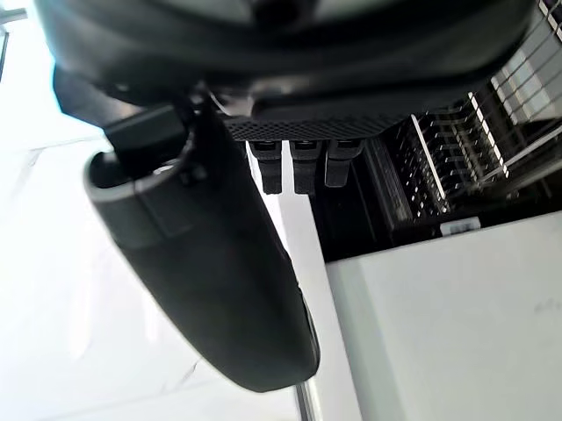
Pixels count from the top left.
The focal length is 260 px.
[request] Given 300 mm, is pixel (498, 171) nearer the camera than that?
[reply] Nope
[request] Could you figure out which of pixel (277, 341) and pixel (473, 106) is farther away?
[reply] Pixel (473, 106)
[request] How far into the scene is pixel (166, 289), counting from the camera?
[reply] 54 mm
